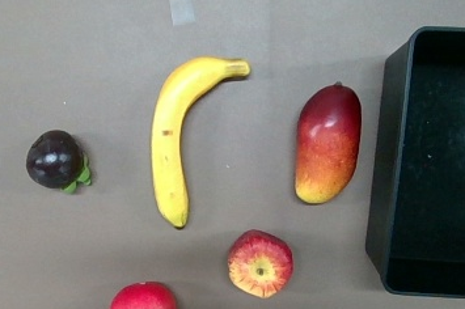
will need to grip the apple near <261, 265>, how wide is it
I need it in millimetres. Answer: 67 mm
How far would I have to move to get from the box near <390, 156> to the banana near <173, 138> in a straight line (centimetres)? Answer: 21.3 cm
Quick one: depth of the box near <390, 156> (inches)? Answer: 18.8 in
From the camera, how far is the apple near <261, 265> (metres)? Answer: 0.517 m
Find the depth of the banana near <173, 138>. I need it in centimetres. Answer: 52.8 cm
